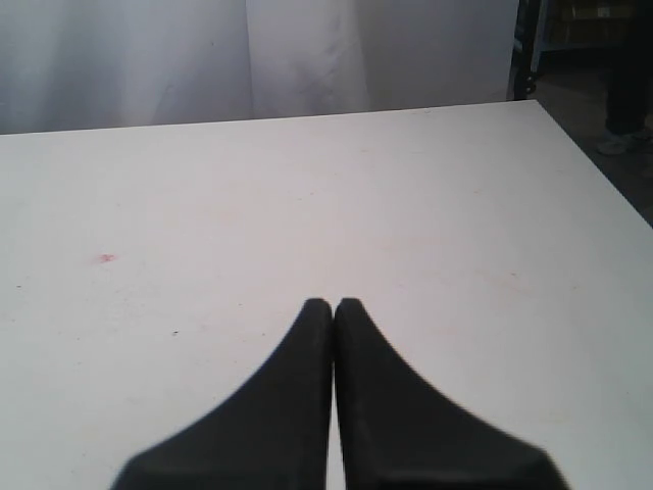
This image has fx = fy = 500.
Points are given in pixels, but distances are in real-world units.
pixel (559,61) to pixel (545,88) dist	38.1 centimetres
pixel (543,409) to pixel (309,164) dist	34.7 centimetres
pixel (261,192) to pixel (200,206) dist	6.3 centimetres
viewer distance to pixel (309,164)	56.0 centimetres
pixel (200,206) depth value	50.3 centimetres
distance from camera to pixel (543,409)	29.7 centimetres
